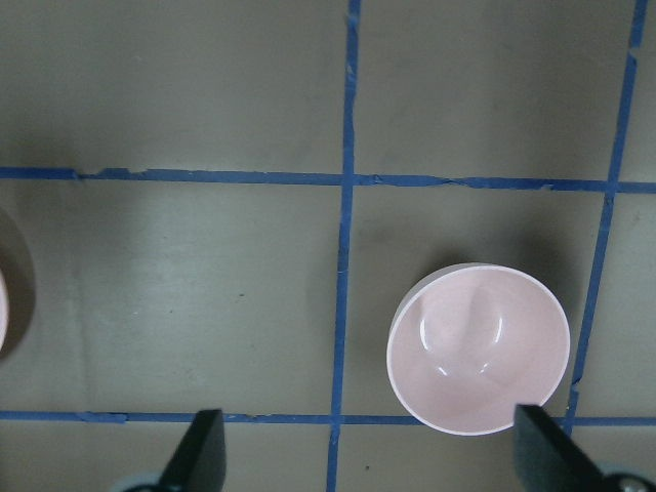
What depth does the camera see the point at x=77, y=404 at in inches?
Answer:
I'd estimate 18.2 in.
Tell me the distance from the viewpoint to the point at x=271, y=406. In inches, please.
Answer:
Looks like 18.4 in.
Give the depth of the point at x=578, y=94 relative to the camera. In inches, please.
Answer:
Estimated at 15.9 in.
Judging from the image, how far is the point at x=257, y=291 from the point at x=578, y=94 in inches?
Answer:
I'd say 13.0 in.
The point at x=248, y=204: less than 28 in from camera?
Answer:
Yes.
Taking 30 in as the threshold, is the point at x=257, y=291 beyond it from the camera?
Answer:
No.
